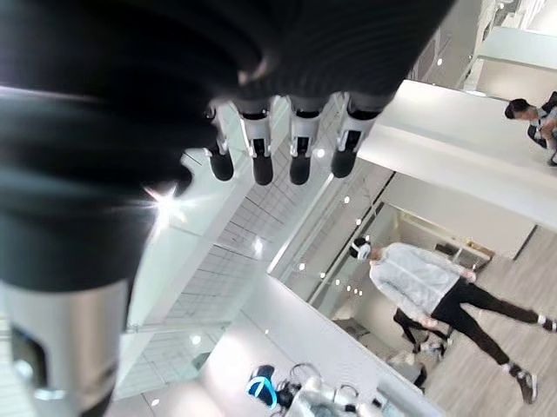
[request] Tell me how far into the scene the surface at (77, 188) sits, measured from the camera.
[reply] 62 mm.
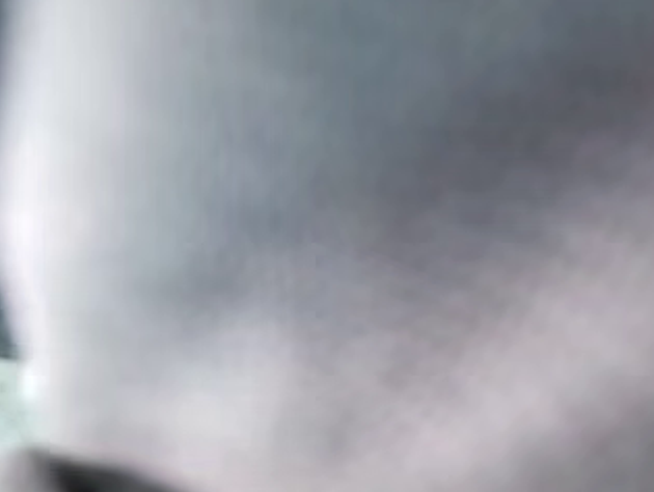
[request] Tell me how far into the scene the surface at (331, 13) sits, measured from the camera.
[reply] 87 mm.
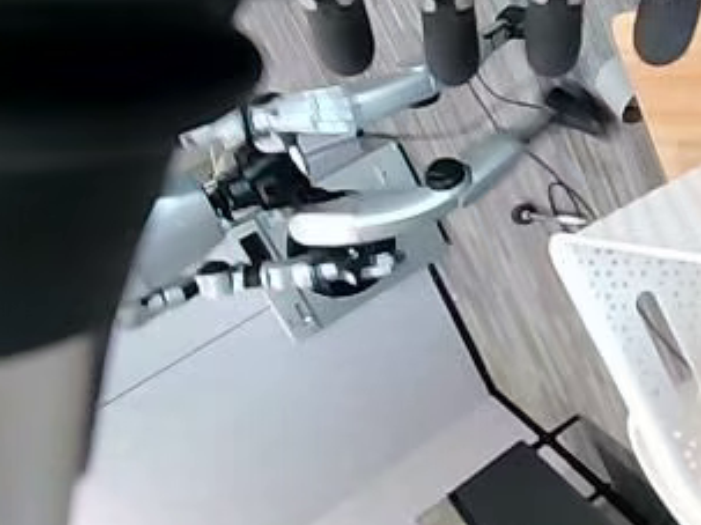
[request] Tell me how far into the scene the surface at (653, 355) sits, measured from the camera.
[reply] 519 mm.
